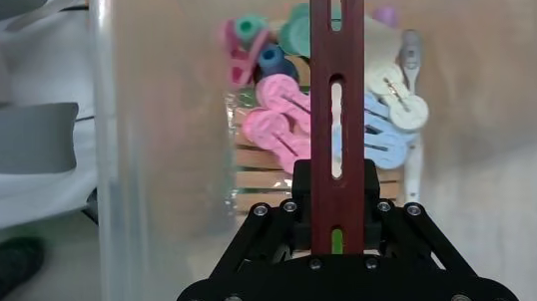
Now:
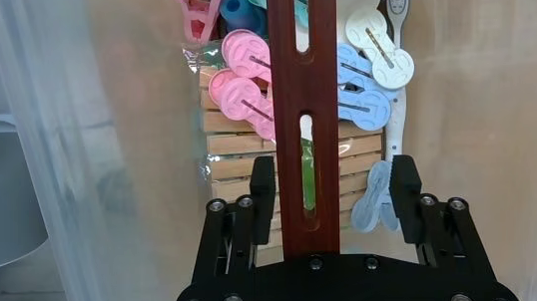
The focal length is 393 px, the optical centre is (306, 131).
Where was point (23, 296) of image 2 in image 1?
out of view
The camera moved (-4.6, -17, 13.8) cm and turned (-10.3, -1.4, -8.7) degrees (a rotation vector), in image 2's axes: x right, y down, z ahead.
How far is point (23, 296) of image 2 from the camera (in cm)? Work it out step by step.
Same point in image 1: out of view, so can't triangulate
Estimated depth ≈ 94.0 cm
